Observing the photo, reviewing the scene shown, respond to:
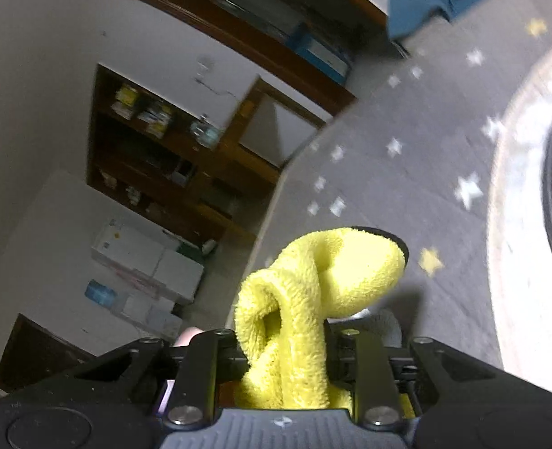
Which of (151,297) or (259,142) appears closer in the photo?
(259,142)

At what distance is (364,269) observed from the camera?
0.431 ft

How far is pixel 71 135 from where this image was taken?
3386mm

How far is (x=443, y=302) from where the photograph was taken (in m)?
0.195

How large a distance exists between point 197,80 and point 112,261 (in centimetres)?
245.4

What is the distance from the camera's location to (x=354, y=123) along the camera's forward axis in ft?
1.598

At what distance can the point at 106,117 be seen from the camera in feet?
10.651

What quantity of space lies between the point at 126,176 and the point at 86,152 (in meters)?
0.616

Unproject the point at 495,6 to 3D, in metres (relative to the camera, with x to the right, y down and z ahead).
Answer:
(0.259, -0.264, 0.271)

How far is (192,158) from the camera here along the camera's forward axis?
334.9cm

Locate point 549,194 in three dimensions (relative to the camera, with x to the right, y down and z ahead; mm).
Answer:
(167, -20, 154)

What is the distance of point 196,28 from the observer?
6.886ft

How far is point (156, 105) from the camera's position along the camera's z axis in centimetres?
301.3

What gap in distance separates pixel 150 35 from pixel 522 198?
2.781m

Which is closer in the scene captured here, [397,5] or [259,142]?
[397,5]

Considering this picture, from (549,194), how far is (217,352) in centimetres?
20.3

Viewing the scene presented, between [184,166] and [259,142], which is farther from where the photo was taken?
[184,166]
